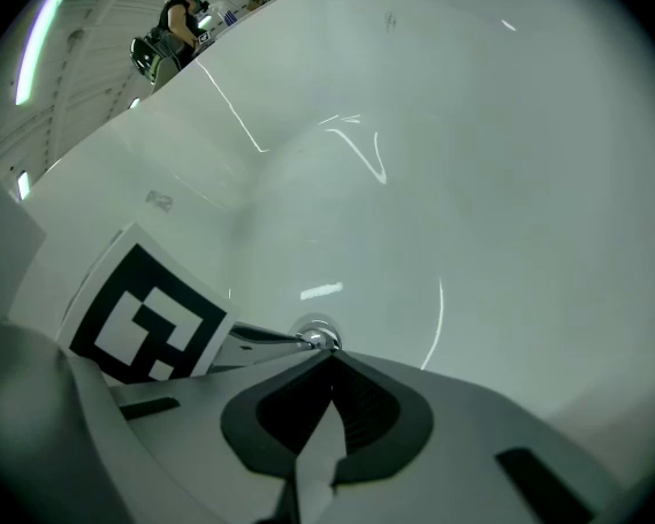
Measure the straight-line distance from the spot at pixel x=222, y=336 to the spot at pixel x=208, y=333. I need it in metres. 0.007m.
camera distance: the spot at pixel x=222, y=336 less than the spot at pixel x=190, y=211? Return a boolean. True
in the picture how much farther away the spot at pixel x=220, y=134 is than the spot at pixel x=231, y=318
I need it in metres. 0.370m.
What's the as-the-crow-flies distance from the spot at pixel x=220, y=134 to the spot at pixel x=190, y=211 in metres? 0.323m.
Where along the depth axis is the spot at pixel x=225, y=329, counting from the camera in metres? 0.080m.
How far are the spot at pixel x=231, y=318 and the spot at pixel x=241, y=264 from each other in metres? 0.339m.
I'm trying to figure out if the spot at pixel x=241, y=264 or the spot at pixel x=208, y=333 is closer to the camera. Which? The spot at pixel x=208, y=333.
